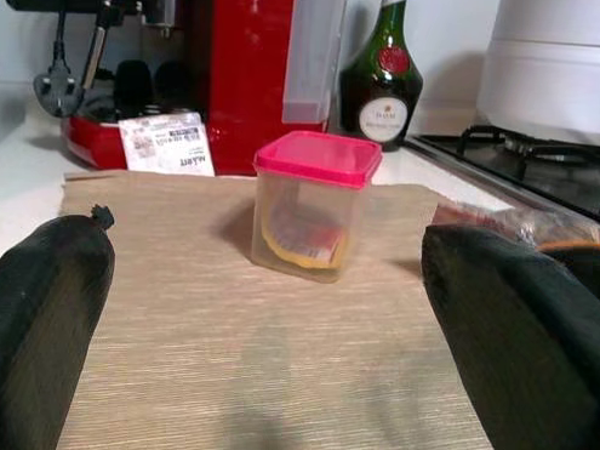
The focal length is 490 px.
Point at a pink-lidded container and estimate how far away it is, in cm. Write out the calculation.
Pixel: (314, 204)
Opposite edges: (256, 191), (361, 212)
Span in the image = √((361 − 256)² + (212 − 191)²) = 107 px
True span ≈ 5.7 cm
Depth = focal length × true span / span in the image = 490 × 5.7 / 107 = 26.1 cm
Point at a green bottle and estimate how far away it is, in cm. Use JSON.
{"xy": [381, 61], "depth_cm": 56.3}
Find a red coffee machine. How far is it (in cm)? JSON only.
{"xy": [212, 17], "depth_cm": 41.4}
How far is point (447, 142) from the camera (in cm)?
61.0
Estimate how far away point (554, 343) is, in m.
0.062
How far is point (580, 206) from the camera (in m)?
0.399
